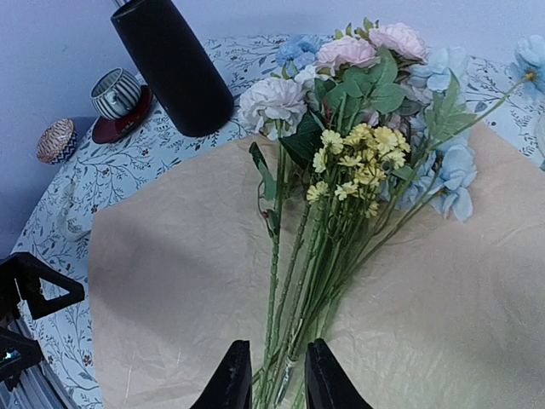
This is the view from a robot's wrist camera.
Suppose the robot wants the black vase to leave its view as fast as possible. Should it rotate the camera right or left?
Right.
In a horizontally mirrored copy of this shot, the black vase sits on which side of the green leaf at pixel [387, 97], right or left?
Right.
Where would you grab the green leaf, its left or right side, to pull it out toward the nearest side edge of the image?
Right.
